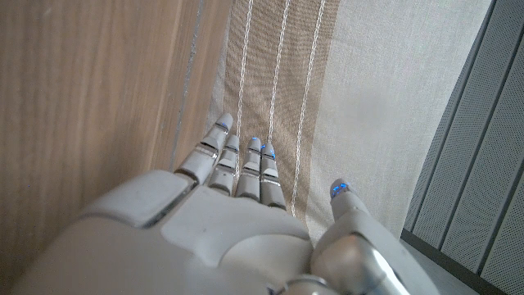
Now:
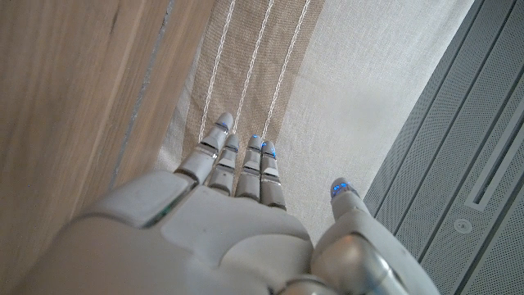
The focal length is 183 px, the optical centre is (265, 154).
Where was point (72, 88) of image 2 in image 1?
[141, 23]
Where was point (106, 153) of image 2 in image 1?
[166, 128]
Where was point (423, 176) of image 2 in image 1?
[481, 136]
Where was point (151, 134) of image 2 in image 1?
[195, 120]
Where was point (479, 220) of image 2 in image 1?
out of view
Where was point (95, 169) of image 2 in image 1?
[159, 144]
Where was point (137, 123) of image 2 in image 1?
[187, 101]
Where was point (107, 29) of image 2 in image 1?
out of view
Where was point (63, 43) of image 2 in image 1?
out of view
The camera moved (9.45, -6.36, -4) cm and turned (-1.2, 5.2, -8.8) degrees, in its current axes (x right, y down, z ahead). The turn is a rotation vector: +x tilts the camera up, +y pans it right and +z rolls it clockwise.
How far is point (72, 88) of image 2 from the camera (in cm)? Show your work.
In image 1: (141, 23)
Lens distortion: small, but non-square pixels can throw off triangulation
Depth ≈ 19.1 cm
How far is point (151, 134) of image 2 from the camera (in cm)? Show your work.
In image 1: (195, 120)
Lens distortion: small
With the camera's turn undone = (195, 120) rotated by (1.2, -5.2, 8.8) degrees = (182, 103)
Parallax in x = 182 - 151 = 31 px
Pixels from centre = 182 - 265 = -83 px
Depth = (focal length * move right - pixels from centre * move ahead) / parallax = (183 * 9.45 - (-83) * (-4)) / 31 = (1729.35 - 332) / 31 = 1397.35 / 31 = 45.1 cm
